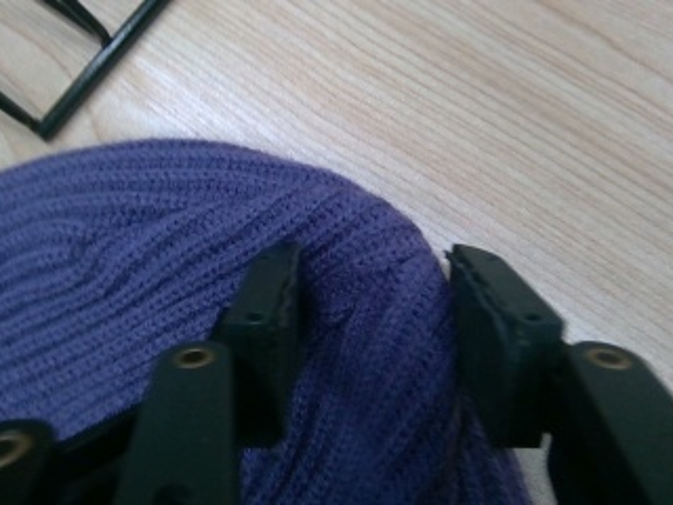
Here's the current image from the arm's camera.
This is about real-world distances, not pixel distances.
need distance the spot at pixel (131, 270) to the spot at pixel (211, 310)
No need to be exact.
2cm
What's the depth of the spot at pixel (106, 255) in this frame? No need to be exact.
10cm
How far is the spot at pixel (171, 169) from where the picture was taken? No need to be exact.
10cm
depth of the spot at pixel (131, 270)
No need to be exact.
10cm
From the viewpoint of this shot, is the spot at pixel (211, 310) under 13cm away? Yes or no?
Yes
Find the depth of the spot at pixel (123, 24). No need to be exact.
14cm
